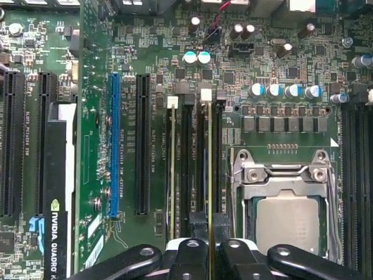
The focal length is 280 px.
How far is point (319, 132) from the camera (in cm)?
19.4
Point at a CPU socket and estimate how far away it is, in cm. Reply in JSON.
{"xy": [286, 221], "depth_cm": 18.4}
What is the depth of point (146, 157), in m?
0.178
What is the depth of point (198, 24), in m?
0.180
